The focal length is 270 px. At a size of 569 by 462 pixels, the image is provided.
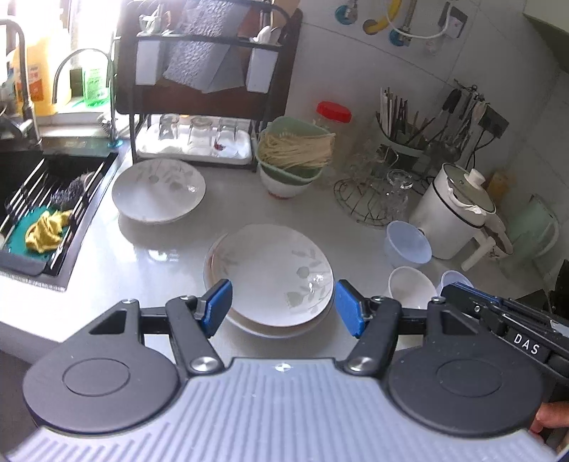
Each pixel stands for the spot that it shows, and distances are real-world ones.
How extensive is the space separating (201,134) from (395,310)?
0.604 m

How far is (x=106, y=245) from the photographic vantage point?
1.241ft

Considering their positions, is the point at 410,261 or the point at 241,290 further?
the point at 410,261

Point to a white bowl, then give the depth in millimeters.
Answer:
(411, 288), 472 millimeters

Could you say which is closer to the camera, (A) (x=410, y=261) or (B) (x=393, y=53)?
(A) (x=410, y=261)

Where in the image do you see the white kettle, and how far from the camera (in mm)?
[453,213], 497 mm

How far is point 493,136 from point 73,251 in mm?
1315

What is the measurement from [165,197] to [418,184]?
0.767 m

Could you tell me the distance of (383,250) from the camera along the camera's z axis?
0.550m

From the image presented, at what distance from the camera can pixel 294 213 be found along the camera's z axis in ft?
1.818

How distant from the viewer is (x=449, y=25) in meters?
0.469

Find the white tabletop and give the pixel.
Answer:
(107, 270)

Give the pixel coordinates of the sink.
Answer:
[43,213]

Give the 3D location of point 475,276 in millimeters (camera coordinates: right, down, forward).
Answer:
(514, 139, 581)

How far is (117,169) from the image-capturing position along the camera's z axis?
1.664ft

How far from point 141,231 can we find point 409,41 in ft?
2.538

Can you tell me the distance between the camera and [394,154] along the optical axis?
0.678 m

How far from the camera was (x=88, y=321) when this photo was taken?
0.933ft

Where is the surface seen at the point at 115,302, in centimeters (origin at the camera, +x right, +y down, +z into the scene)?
(-24.3, 11.2, 32.1)

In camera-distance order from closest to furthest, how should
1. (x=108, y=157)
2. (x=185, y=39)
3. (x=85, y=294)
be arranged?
(x=85, y=294)
(x=185, y=39)
(x=108, y=157)

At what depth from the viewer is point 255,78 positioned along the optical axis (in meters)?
0.463
